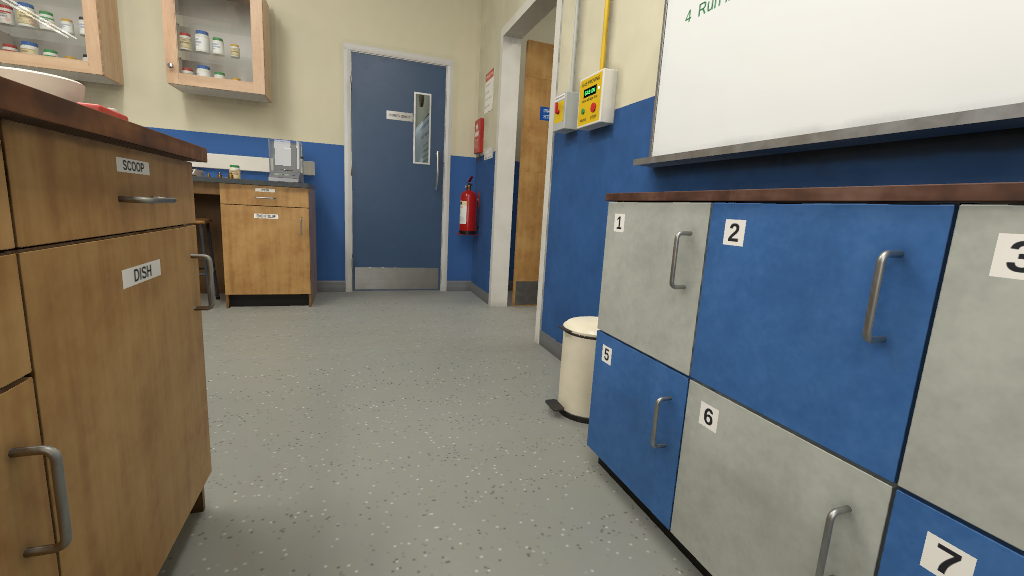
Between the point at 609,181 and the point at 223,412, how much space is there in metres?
1.80

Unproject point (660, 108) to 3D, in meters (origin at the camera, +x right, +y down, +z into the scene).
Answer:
(0.540, -0.653, 1.640)

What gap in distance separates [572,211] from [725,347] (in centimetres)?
152.8

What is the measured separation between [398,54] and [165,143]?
3.44 metres

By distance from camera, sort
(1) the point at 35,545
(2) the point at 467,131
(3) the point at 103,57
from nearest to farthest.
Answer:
1. (1) the point at 35,545
2. (3) the point at 103,57
3. (2) the point at 467,131

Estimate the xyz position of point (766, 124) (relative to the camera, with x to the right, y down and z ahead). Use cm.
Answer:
(68.8, -44.2, 122.1)

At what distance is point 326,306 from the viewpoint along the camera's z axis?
3.41m

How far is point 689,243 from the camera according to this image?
1.00m

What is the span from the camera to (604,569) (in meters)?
1.03

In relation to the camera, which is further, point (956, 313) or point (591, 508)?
point (591, 508)

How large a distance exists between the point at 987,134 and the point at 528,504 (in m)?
1.27

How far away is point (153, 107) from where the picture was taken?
3.32 meters

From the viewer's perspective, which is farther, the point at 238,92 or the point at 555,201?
the point at 238,92

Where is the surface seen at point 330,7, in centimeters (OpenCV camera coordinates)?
(-143.7, -222.1, 357.3)

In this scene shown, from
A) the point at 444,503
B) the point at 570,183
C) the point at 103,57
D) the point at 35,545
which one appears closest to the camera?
the point at 35,545

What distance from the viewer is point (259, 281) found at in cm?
320.7

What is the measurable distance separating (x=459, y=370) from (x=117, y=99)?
3.29 metres

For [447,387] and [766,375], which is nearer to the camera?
[766,375]

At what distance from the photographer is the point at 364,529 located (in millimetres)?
1118

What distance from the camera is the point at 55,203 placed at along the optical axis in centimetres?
55.1

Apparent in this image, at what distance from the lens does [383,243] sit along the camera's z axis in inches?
158.73

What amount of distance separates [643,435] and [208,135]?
3.85m

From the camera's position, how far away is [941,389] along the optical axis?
57.2 cm
